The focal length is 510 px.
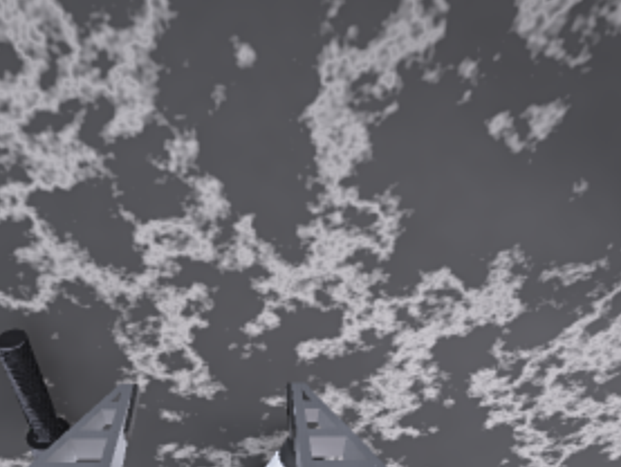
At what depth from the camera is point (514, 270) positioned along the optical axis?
0.17 m

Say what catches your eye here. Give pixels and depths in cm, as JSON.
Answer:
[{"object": "bolt", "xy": [30, 391], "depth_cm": 15.4}]

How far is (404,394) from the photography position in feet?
0.64

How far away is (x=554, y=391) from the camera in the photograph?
0.667ft

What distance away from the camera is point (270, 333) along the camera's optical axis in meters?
0.17

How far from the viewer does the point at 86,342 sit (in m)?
0.16

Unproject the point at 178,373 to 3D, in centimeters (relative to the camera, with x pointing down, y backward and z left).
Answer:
(5.1, -17.3, 4.8)

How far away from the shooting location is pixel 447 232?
15.9cm

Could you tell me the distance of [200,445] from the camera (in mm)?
195

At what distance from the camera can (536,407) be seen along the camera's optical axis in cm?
20.7
